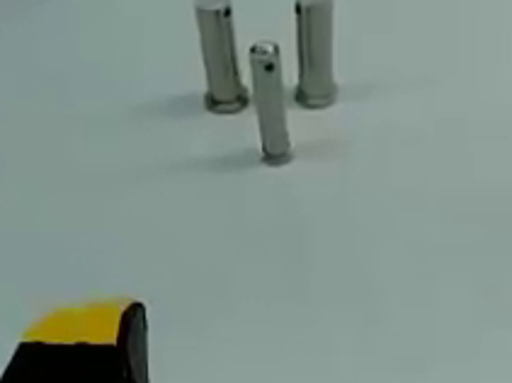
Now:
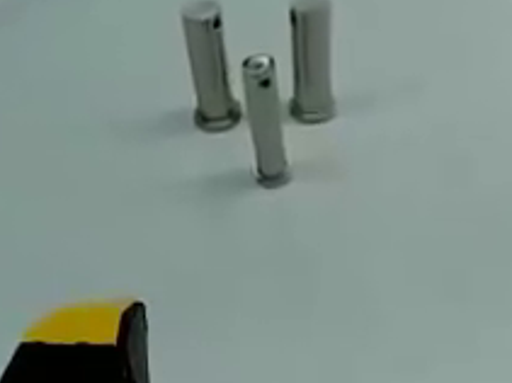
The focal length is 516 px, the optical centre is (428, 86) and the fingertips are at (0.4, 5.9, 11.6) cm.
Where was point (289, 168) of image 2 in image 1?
[293, 150]
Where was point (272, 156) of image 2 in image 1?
[277, 139]
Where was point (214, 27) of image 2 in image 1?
[224, 17]
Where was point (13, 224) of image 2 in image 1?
[30, 204]
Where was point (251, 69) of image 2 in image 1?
[256, 54]
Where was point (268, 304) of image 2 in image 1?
[268, 277]
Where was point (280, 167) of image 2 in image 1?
[284, 149]
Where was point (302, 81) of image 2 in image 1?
[306, 69]
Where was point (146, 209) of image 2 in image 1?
[157, 187]
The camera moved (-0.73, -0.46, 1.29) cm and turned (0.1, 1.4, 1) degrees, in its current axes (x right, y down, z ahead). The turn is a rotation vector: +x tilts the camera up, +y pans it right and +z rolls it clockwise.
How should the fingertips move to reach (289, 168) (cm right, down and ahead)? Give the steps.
In image 1: (293, 150)
Lens distortion: small
Without the rotation = (293, 150) rotated by (-0.1, -1.4, -1) degrees = (281, 154)
Shift in y = 154 − 168 = -14 px
Pixels from centre = 154 − 86 = 68 px
Depth = (focal length × move down − pixels from centre × move ahead) / shift = (516 × (-0.46) − 68 × 1.29) / (-14) = (-237.36 − 87.72) / (-14) = -325.08 / (-14) = 23.2 cm
Right of the camera ≈ -6.5 cm
Down from the camera ≈ 3.8 cm
Offset = (right, down, depth) − fingertips = (-6.5, 3.8, 23.2) − (0.4, 5.9, 11.6) = (-6.9, -2.1, 11.6) cm
Between the fingers? no
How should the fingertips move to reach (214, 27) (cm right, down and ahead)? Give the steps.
In image 1: (224, 17)
Lens distortion: too large to triangulate
Estimated depth ≈ 22.3 cm
Right of the camera ≈ -9.9 cm
Down from the camera ≈ -2.7 cm
Offset = (right, down, depth) − fingertips = (-9.9, -2.7, 22.3) − (0.4, 5.9, 11.6) = (-10.3, -8.6, 10.7) cm
Between the fingers? no
